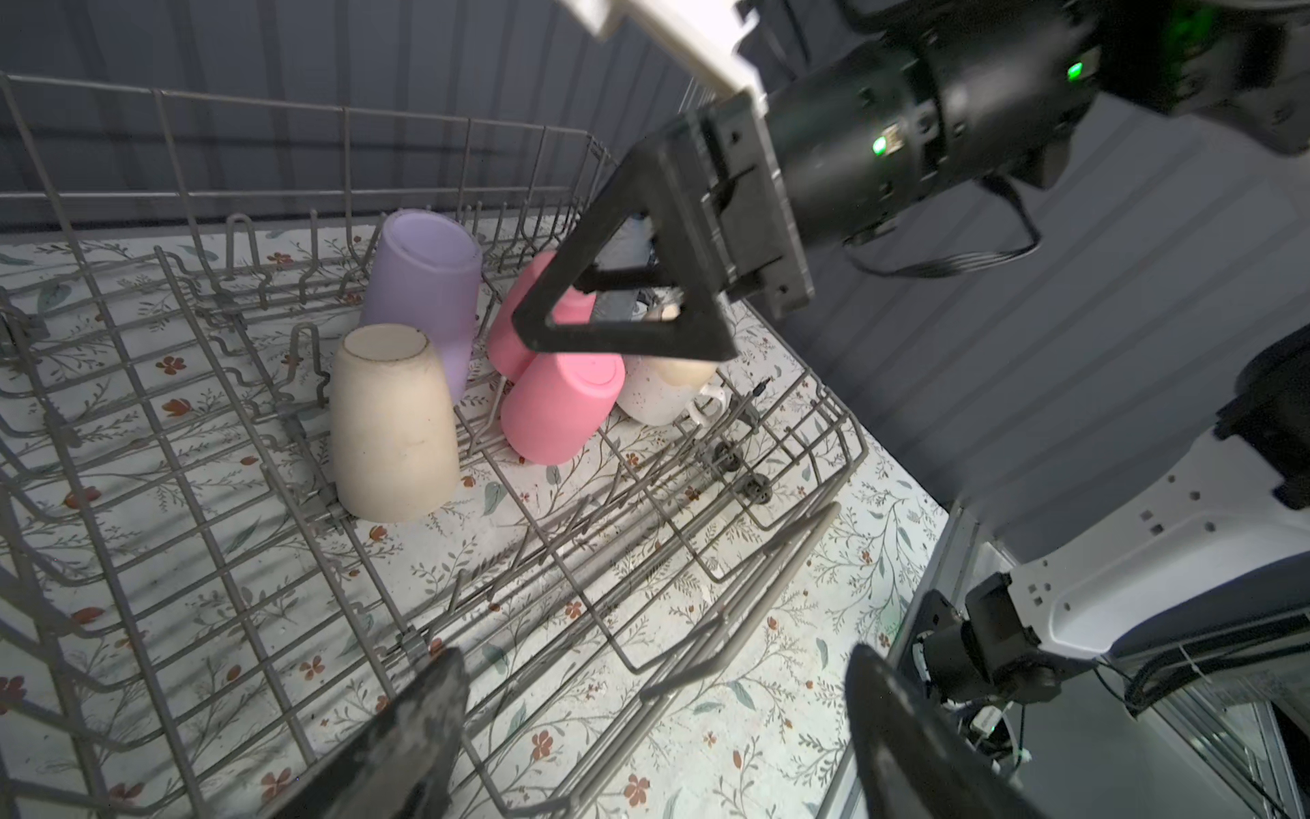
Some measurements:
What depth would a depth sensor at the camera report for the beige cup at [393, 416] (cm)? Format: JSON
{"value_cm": 27.1}

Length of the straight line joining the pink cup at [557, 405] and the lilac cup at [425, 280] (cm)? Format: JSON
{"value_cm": 11.7}

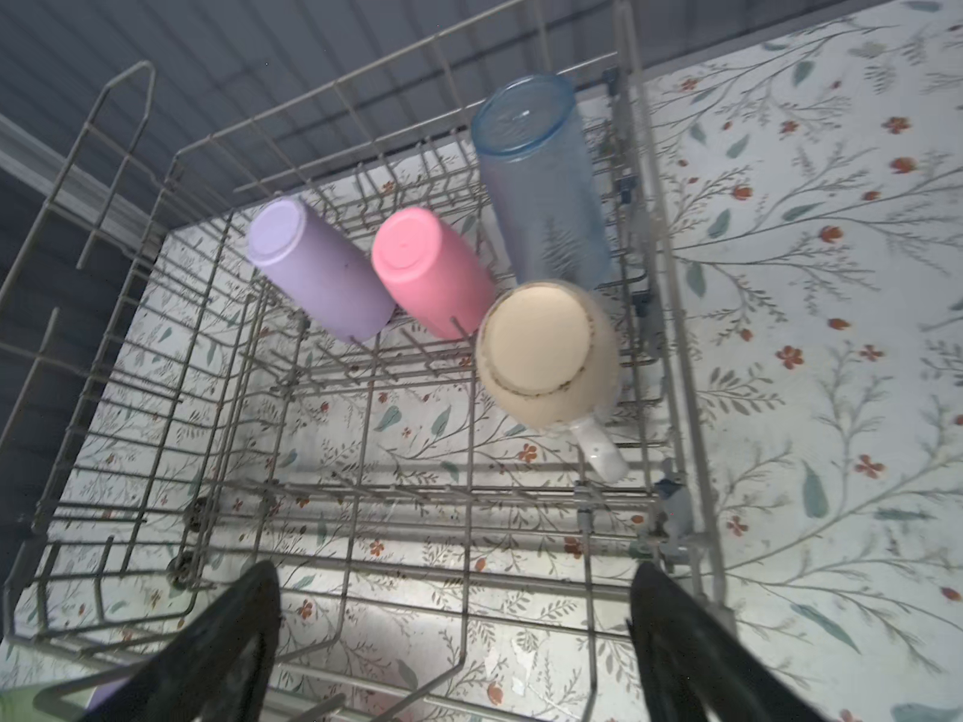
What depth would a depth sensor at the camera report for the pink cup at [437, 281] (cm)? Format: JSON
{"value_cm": 30.3}

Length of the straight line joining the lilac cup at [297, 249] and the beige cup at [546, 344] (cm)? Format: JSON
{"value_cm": 21.0}

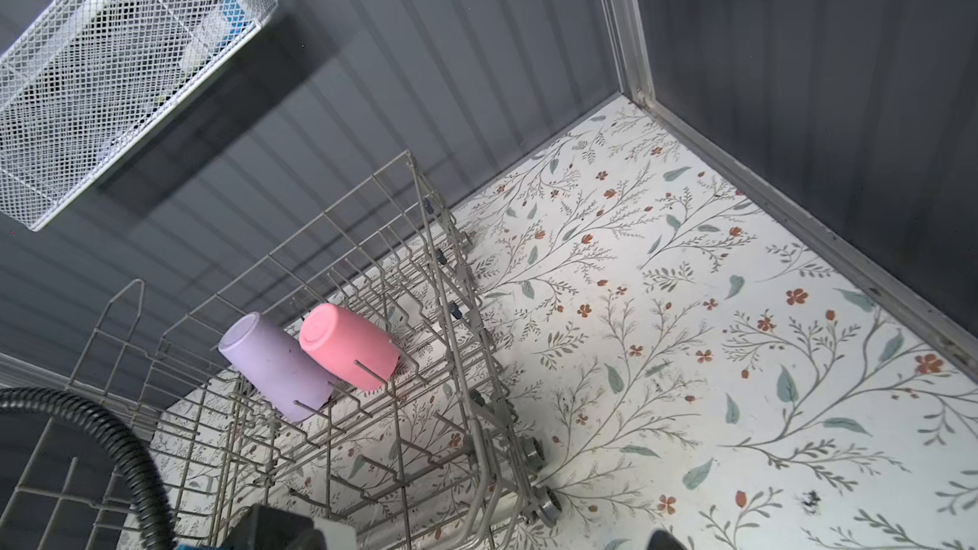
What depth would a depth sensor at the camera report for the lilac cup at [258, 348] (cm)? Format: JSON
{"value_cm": 46.9}

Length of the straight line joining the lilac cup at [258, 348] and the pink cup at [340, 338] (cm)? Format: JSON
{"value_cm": 10.8}

